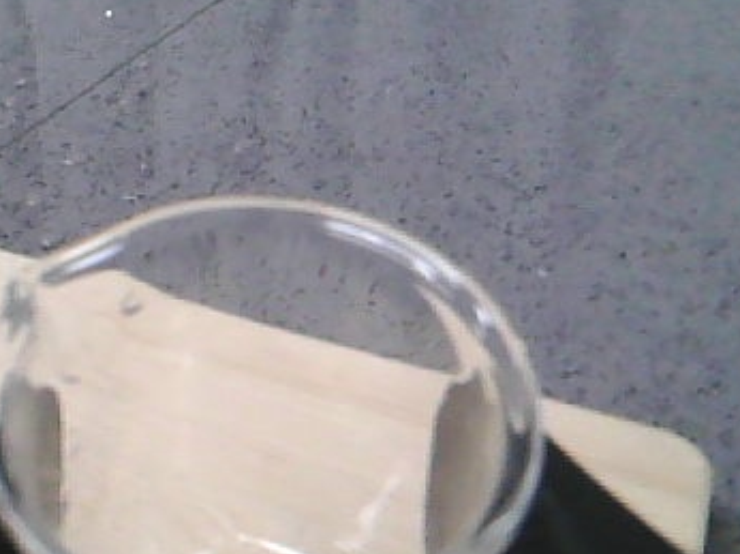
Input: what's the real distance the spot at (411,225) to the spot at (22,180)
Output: 12.0 cm.
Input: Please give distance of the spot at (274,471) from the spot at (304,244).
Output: 4.3 cm.
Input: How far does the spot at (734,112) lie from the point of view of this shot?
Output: 37.4 cm.
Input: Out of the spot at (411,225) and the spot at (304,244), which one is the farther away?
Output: The spot at (411,225).
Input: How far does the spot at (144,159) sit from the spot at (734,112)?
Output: 20.3 cm.
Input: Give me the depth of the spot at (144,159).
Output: 32.7 cm.
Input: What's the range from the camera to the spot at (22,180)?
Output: 31.3 cm.
